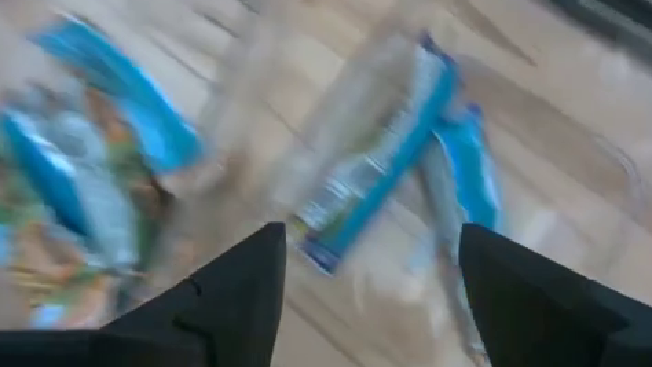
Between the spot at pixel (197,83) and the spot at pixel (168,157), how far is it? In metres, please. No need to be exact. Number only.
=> 0.06
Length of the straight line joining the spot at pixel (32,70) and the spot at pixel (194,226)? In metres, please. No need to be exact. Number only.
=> 0.14
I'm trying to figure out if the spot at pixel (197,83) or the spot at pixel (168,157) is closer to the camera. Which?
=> spot at pixel (168,157)
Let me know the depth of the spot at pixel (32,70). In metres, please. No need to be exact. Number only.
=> 0.26
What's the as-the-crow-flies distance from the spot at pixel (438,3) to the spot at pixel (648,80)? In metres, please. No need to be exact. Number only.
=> 0.14
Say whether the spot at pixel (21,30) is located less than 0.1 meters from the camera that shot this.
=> no
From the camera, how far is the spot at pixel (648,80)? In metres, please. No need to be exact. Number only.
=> 0.27
